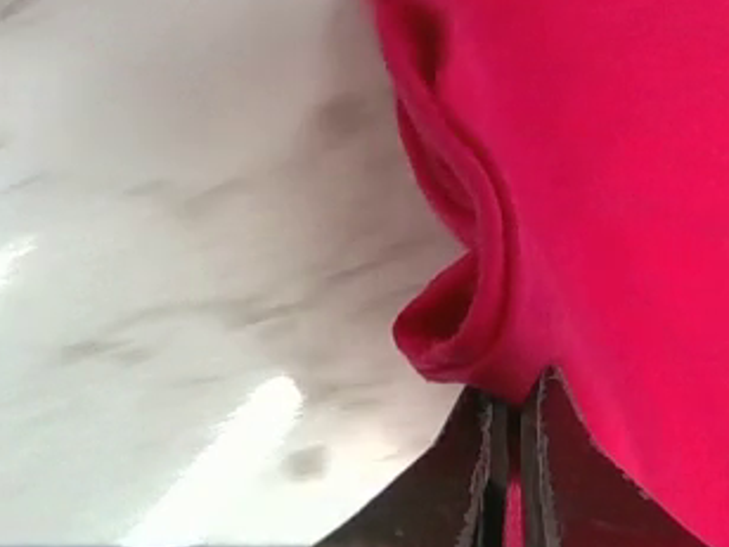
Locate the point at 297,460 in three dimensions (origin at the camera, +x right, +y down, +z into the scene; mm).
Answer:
(-16, 45, 229)

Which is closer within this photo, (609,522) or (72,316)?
(609,522)

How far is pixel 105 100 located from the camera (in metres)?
0.18

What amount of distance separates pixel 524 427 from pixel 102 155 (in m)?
0.10

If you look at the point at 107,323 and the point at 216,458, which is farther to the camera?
the point at 216,458

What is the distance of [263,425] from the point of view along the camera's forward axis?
0.22 metres

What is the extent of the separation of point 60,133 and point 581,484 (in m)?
0.12

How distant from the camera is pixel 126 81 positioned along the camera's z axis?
0.18 metres

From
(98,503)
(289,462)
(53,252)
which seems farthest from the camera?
(289,462)

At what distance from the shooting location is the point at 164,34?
17.7 cm

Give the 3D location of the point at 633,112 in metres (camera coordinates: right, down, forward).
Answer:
(0.072, -0.043, 0.241)

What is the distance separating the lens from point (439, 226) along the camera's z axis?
225mm

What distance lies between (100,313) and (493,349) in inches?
3.30

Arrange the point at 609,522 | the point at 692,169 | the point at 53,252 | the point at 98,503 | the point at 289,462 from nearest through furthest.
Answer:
the point at 609,522, the point at 53,252, the point at 98,503, the point at 289,462, the point at 692,169

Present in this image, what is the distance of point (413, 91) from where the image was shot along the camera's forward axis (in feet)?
0.62

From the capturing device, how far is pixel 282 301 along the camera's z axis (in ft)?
0.69

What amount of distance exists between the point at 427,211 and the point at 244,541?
90 millimetres

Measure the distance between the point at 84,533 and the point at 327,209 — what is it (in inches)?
3.35

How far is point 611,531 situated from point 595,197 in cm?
17.3

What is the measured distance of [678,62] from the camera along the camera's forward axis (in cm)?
24.3

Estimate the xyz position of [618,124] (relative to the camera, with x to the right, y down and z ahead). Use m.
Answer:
(0.067, -0.040, 0.239)

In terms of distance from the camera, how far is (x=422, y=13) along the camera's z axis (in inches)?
7.76

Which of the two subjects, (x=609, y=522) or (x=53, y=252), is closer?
(x=609, y=522)
